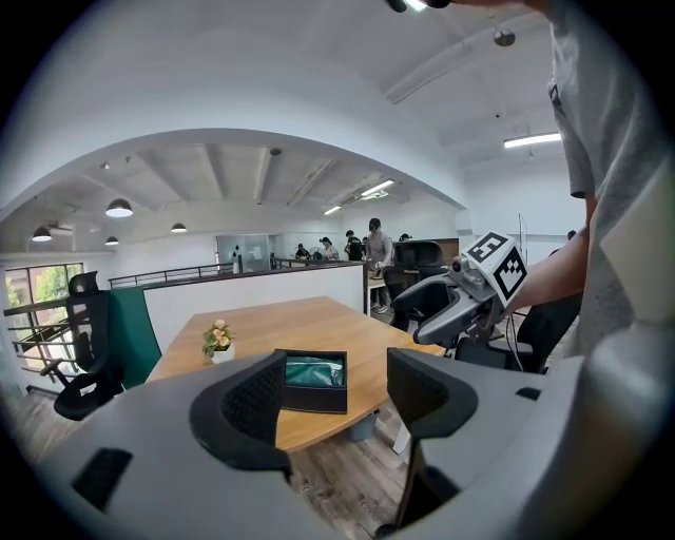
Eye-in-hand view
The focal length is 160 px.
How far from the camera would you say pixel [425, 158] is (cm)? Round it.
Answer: 213 cm
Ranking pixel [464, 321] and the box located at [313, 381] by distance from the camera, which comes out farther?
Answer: the box located at [313, 381]
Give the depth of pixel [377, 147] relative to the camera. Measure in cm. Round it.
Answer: 161 cm
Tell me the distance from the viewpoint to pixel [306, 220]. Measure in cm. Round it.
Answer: 554 cm
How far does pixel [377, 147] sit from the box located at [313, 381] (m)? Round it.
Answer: 2.24 m
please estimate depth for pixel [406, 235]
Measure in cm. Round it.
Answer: 399 cm
